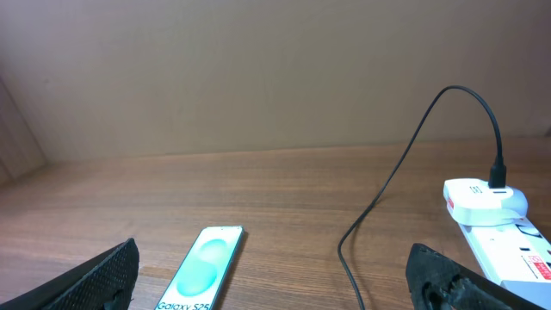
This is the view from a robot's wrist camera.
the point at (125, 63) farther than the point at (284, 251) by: 31.9 cm
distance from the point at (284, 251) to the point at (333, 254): 6.3 cm
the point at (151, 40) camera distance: 63.3 cm
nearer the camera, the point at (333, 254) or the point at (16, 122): the point at (333, 254)
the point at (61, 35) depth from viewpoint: 69.1 cm
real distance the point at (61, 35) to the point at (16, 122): 36.8 cm
